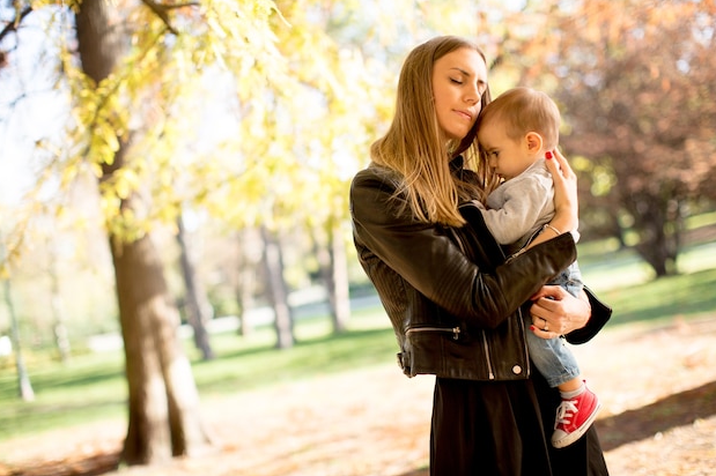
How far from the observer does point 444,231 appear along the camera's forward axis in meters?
2.04

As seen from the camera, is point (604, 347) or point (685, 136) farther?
point (685, 136)

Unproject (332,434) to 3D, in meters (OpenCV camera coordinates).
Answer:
(-0.29, 2.26, 8.26)

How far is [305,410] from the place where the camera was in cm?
1012

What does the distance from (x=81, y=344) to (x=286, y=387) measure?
16.2 metres

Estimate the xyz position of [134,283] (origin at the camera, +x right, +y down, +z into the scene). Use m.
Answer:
(-2.26, 0.46, 7.32)

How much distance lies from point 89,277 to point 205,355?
564cm

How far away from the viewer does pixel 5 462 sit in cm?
898

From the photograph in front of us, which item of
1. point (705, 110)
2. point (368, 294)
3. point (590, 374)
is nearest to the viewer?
point (590, 374)

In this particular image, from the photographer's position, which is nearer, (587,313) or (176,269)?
(587,313)

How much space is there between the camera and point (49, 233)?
6.41 meters

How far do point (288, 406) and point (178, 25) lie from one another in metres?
6.97

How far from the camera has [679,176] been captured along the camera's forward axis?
14900mm

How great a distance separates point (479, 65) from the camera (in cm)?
231

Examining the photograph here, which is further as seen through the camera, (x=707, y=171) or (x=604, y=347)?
(x=707, y=171)

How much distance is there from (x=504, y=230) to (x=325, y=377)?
11099 mm

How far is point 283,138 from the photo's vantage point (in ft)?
18.8

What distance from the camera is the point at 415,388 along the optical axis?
1040cm

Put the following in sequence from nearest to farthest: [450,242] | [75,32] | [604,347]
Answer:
[450,242], [75,32], [604,347]

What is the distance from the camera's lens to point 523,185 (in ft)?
7.10

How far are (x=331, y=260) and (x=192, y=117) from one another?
14.4m

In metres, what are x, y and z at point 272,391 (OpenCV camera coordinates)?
(-1.46, 2.62, 12.33)

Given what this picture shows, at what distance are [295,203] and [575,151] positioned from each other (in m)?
11.3
